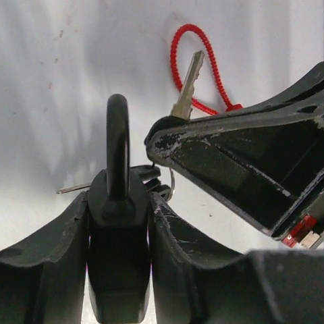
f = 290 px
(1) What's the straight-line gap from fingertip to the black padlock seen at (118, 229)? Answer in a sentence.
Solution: From the fingertips, the distance to the black padlock seen at (118, 229) comes to 4.1 centimeters.
